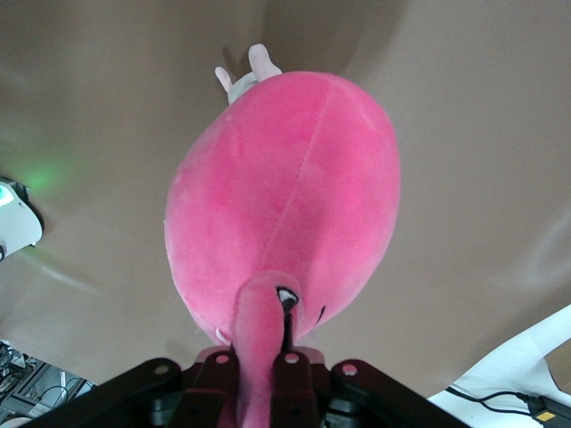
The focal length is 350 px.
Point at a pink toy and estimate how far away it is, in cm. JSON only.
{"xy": [282, 205], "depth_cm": 16.7}
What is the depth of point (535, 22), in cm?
36.1
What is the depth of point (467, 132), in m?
0.441
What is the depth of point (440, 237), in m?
0.541
